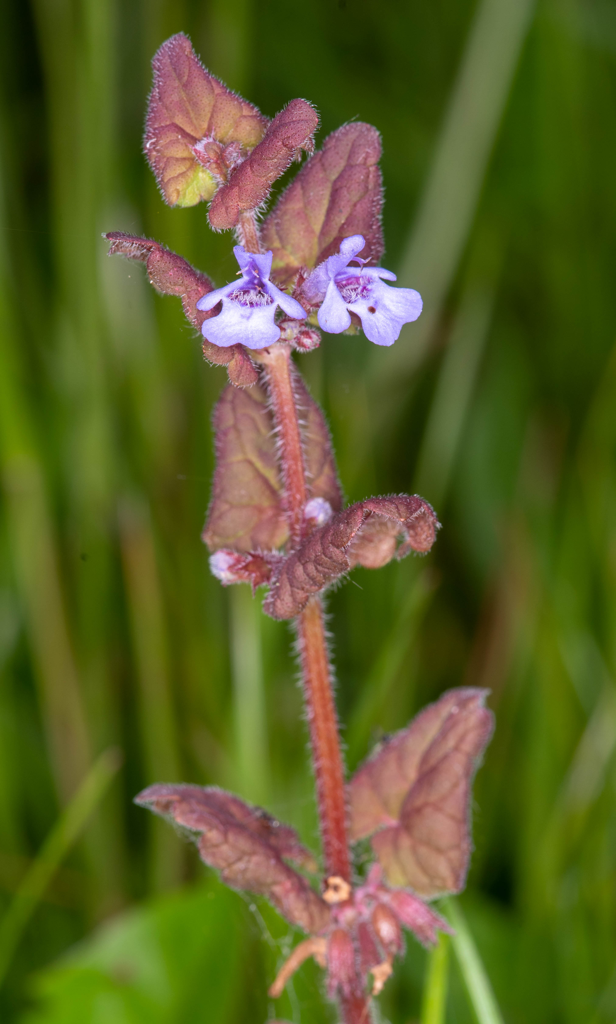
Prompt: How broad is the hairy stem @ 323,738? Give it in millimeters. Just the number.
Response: 3

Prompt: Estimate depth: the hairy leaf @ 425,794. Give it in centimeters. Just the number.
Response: 18.3

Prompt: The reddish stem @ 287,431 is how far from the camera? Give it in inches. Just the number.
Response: 6.6

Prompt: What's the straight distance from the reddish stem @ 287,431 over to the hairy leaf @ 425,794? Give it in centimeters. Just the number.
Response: 4.6

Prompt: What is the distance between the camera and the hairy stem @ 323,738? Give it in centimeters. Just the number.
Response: 17.7

